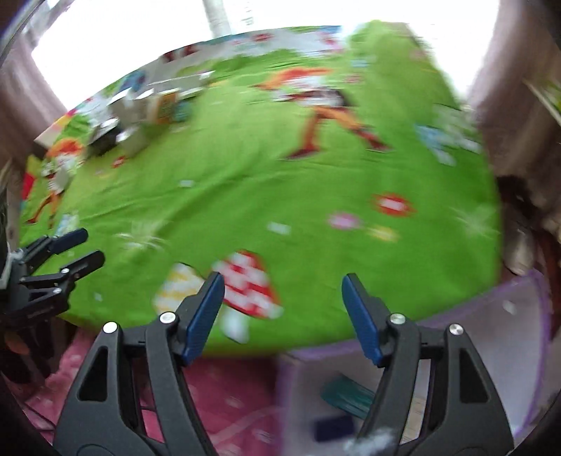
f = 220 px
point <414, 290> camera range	14.0 centimetres
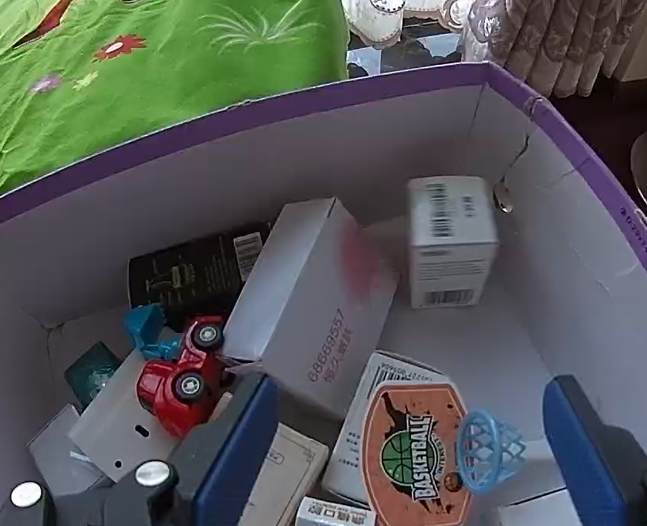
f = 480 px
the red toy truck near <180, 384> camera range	18.7 centimetres
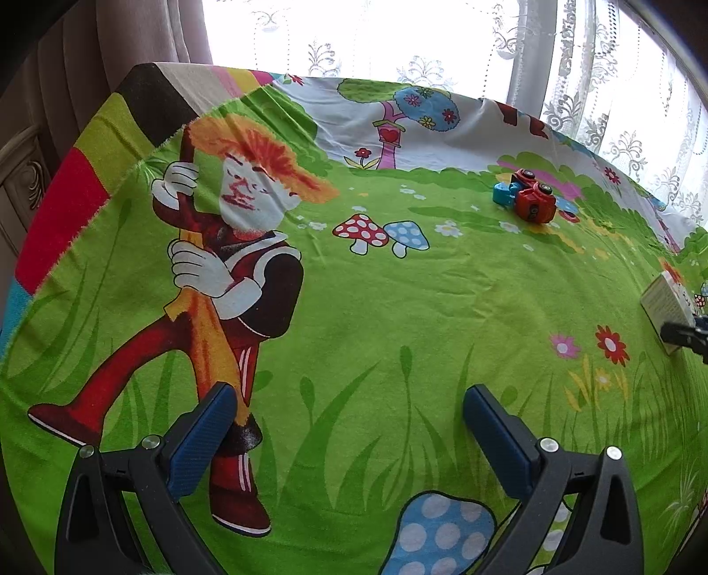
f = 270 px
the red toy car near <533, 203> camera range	18.5 centimetres
